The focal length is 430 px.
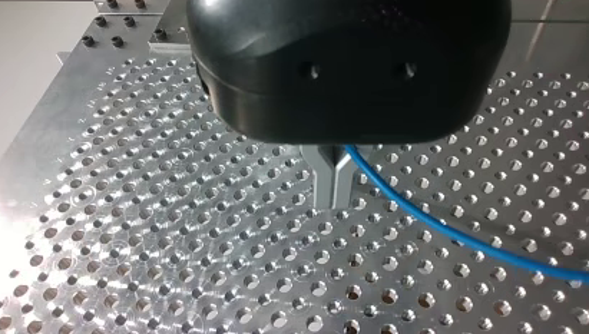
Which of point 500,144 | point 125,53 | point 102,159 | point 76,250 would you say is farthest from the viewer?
point 125,53

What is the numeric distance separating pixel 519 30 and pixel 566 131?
4.46 inches

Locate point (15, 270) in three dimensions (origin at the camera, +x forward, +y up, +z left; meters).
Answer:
(0.275, -0.065, 0.176)

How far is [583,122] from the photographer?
12.08 inches

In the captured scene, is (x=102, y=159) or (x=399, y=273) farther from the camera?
(x=102, y=159)

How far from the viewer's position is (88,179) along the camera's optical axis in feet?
1.032

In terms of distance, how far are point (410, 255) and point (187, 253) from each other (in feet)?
0.451

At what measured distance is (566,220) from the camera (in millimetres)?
264

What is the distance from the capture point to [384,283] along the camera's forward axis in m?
0.250

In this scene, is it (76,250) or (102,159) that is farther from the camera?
(102,159)

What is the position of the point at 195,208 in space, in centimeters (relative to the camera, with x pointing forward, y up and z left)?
(29.2, -2.8, 6.6)

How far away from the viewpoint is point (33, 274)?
27.3cm

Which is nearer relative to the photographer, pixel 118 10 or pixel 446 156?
pixel 446 156

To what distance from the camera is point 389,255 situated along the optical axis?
259 millimetres

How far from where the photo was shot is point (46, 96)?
37.3 centimetres

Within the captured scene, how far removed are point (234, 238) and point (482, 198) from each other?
0.525 ft

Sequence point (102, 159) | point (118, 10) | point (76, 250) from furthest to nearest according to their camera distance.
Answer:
point (118, 10), point (102, 159), point (76, 250)

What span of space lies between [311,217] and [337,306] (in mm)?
60

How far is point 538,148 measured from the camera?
297mm

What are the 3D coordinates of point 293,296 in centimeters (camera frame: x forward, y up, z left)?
(25.1, -7.5, 0.1)

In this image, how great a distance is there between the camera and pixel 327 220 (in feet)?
0.911

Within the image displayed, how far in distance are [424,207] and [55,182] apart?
0.850 ft

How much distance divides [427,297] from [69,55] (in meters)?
0.368
